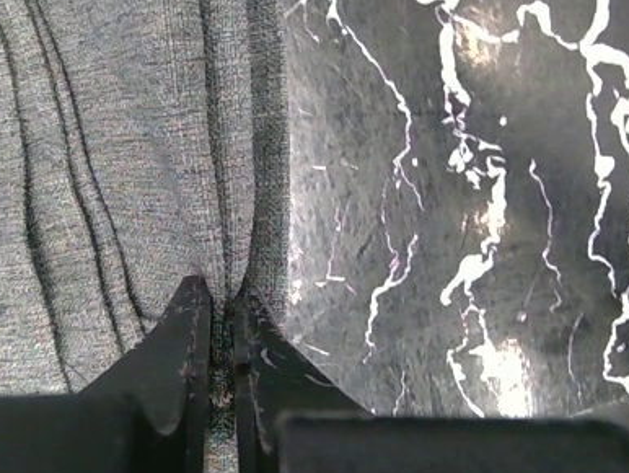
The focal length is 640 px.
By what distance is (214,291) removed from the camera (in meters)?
0.13

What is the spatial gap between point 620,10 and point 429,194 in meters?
0.08

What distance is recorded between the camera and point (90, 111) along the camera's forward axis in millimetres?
158

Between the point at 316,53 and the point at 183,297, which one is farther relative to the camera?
the point at 316,53

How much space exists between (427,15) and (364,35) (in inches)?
0.81

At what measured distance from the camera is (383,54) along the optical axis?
0.640 feet

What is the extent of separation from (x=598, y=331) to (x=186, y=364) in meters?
0.21

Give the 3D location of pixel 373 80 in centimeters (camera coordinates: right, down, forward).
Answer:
(1.8, -4.8, 19.7)

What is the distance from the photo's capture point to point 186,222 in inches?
5.54

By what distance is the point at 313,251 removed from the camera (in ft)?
0.70

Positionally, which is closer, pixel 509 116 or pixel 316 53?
pixel 316 53

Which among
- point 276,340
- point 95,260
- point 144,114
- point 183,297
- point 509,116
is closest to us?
point 276,340

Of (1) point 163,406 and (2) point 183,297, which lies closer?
(1) point 163,406

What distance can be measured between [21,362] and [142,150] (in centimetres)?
7.1

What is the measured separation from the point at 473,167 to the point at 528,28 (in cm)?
4.6

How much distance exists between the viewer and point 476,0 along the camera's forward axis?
0.646 ft

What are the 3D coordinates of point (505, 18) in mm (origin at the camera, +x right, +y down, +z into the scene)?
(59, -67, 201)

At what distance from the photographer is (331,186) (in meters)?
0.21

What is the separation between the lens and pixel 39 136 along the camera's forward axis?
158 mm

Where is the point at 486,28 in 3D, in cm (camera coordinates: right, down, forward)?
(5.3, -6.4, 20.1)

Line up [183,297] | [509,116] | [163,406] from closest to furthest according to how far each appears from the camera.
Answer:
[163,406] < [183,297] < [509,116]

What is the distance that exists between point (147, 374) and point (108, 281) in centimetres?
9.2

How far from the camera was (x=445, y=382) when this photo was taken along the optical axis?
24.6 centimetres
